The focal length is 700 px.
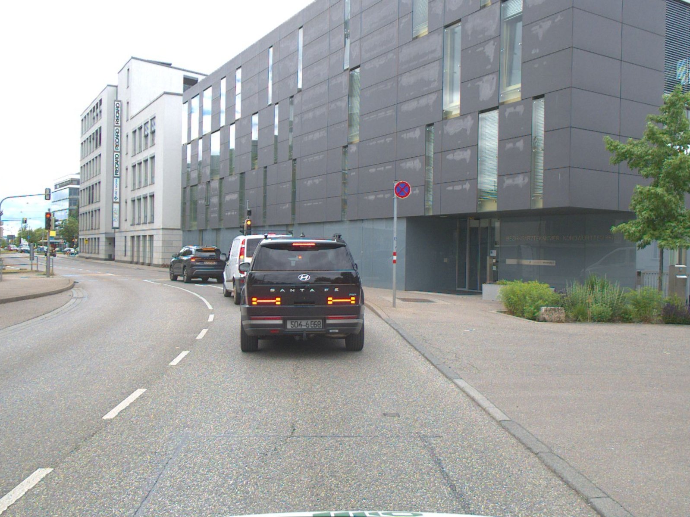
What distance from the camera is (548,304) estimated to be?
54.7 ft

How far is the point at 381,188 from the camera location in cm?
2857

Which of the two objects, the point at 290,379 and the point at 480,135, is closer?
the point at 290,379

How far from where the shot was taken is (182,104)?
2410 inches

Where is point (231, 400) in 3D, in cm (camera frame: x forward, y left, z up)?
(718, 117, -140)

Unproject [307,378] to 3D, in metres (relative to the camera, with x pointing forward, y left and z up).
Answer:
(8.42, 0.45, -1.39)

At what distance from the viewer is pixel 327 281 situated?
9826mm

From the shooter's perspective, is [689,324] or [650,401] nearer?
[650,401]

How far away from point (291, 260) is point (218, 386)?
4084mm

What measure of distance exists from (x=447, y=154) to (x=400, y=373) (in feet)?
55.4

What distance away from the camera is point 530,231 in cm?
2528

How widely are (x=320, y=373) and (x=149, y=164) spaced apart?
6003 cm

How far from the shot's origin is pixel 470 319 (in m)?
15.3

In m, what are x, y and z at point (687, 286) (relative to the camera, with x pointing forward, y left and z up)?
(18.88, -9.20, -0.71)

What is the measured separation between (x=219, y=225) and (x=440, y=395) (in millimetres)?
40682

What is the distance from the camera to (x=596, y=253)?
23.0m

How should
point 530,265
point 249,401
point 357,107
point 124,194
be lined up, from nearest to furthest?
point 249,401 < point 530,265 < point 357,107 < point 124,194

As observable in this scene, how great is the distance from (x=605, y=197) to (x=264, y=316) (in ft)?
46.2

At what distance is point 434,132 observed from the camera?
82.8ft

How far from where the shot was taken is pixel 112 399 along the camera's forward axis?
7177 mm

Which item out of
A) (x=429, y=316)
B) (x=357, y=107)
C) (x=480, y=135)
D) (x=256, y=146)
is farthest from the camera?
(x=256, y=146)

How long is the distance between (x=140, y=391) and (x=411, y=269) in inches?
800

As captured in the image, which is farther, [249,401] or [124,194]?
[124,194]
